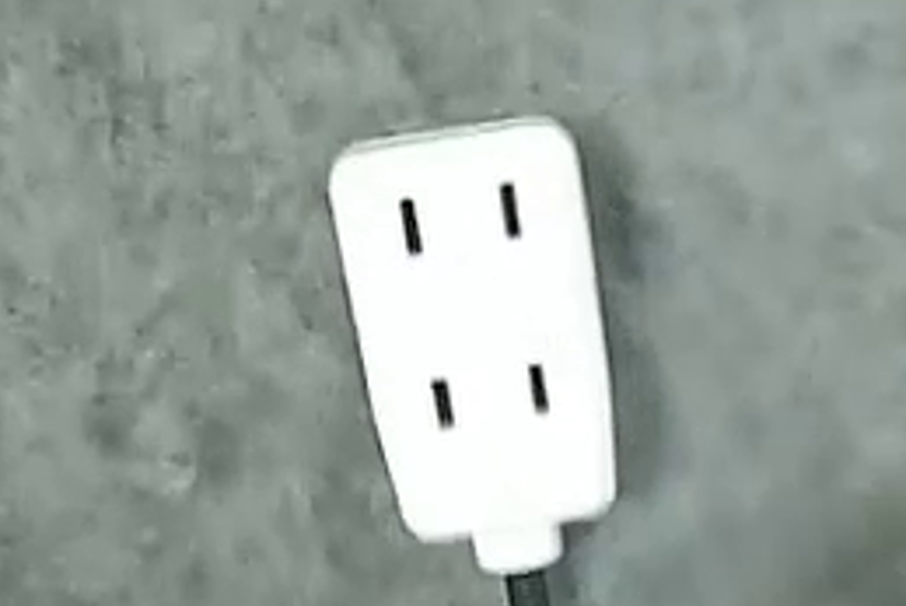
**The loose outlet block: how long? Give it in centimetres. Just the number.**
5.9

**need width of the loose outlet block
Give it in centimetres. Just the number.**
3.0

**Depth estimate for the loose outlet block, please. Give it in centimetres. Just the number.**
19.8

